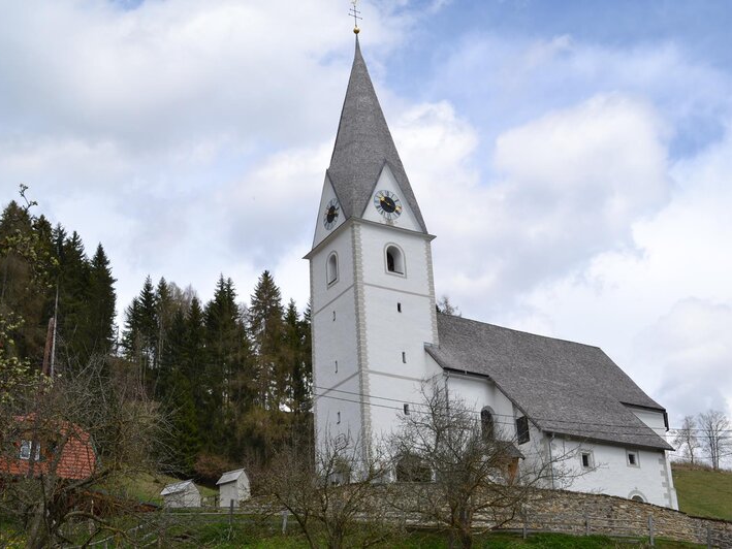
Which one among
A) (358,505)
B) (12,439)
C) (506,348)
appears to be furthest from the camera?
(506,348)

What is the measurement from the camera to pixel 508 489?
92.7 feet

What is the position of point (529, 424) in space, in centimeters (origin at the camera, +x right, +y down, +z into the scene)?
(678, 625, 4041)

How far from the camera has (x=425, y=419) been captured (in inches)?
1360

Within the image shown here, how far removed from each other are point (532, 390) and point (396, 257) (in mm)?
8536

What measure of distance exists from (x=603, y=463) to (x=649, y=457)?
117 inches

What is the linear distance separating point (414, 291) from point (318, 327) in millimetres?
4763

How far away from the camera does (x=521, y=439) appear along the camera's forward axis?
40640mm

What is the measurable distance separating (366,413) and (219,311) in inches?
1056

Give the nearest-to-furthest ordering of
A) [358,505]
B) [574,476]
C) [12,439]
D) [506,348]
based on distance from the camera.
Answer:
[12,439] → [358,505] → [574,476] → [506,348]

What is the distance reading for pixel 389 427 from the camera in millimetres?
39562

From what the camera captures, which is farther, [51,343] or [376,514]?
[51,343]

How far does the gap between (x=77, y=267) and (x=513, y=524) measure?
39.1 metres

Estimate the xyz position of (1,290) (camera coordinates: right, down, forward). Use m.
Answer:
(-20.47, 0.90, 56.08)

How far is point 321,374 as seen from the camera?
143 feet

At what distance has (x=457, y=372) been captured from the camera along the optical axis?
4155 cm

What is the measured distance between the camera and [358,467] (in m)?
37.8

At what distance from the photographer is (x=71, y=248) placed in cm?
6436

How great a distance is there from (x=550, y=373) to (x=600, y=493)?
9.43 meters

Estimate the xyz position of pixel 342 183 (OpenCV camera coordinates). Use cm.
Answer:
(-110, -427, 4586)

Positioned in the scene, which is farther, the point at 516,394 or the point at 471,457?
the point at 516,394

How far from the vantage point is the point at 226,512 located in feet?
104

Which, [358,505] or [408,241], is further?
[408,241]
